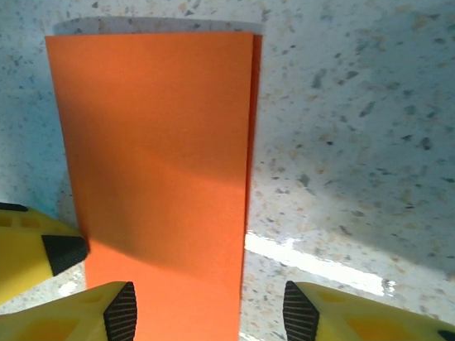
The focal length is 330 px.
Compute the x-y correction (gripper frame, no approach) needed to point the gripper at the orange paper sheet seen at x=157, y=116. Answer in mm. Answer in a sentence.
In the gripper's frame, pointing the fingers straight at the orange paper sheet seen at x=157, y=116 calls for a shift of 20 millimetres left and 37 millimetres up.
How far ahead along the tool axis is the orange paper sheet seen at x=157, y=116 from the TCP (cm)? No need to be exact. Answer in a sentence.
Depth-wise, along the approach, the orange paper sheet seen at x=157, y=116 lies in front of the fingers by 6 centimetres.
